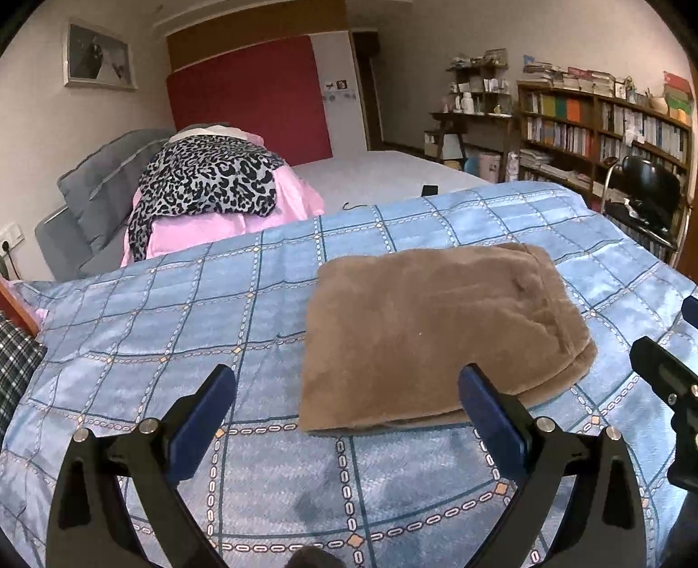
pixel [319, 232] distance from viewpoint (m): 0.575
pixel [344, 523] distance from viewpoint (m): 0.167
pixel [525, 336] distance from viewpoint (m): 0.230
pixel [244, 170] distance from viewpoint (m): 0.883
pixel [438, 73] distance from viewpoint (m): 2.792
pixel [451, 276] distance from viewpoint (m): 0.292
